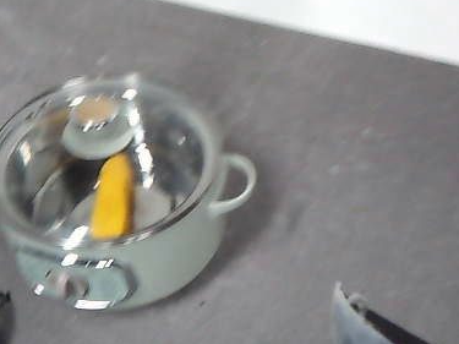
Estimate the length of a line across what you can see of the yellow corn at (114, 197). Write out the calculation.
Physical size: about 4.2 cm
Opposite edges: (94, 196), (134, 198)
Size in pixels = sqrt((134 - 94)^2 + (198 - 196)^2) = 40 px
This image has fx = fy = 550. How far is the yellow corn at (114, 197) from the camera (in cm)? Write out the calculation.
Depth = focal length * physical size / size in pixels = 550 * 4.2 / 40 = 57.8 cm
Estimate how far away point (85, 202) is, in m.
0.658
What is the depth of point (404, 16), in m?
0.804
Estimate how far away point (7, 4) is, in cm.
98.4
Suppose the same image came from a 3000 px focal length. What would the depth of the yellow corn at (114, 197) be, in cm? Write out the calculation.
Depth = focal length * physical size / size in pixels = 3000 * 4.2 / 40 = 315.0 cm
